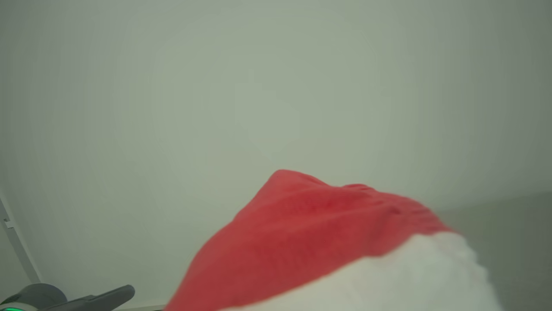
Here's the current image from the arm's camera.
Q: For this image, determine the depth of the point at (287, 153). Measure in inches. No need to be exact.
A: 27 inches
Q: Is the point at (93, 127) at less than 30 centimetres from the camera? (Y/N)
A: N
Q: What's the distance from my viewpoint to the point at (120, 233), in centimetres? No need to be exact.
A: 72 centimetres
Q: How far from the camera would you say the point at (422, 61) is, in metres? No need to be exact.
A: 0.64 metres
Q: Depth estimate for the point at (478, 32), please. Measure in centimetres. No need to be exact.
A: 62 centimetres
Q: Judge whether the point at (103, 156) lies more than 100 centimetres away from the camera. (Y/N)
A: N
